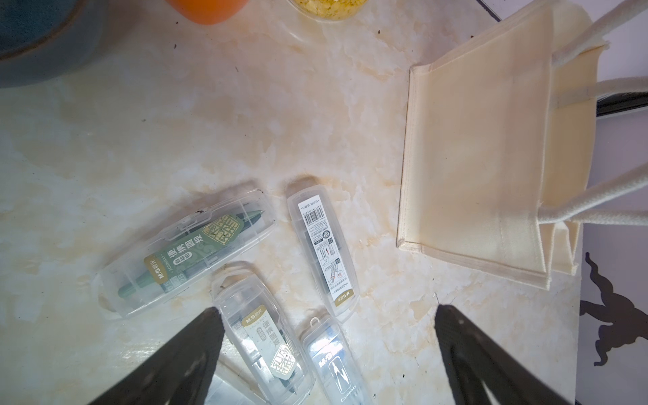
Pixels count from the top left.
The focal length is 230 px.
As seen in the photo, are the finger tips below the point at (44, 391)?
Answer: no
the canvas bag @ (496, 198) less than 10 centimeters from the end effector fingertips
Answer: no
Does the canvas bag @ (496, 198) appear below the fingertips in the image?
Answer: no
